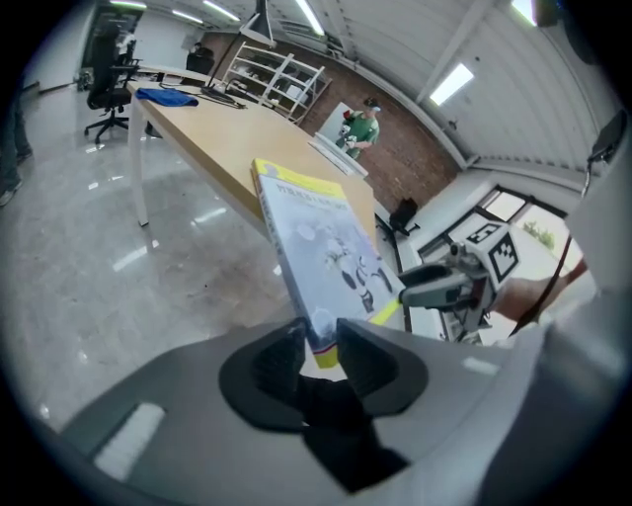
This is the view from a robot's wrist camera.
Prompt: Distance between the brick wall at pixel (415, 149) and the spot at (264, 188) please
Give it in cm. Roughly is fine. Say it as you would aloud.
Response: three hundred eighty-five centimetres

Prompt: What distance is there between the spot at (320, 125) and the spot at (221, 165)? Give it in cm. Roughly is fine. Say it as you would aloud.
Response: three hundred ninety-six centimetres

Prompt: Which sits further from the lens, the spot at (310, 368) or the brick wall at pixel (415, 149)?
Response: the brick wall at pixel (415, 149)

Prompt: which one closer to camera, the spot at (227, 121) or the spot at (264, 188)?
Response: the spot at (264, 188)

